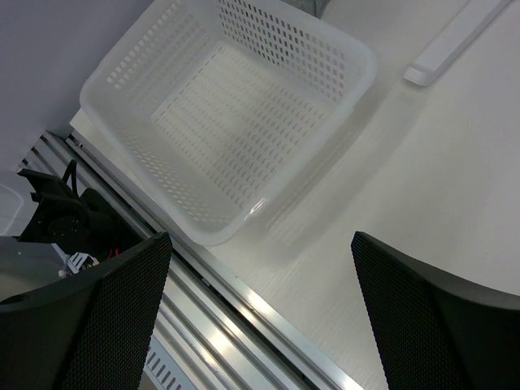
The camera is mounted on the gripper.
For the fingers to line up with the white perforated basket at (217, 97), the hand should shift 6.9 cm left.
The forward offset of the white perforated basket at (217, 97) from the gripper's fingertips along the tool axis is 36.2 cm.
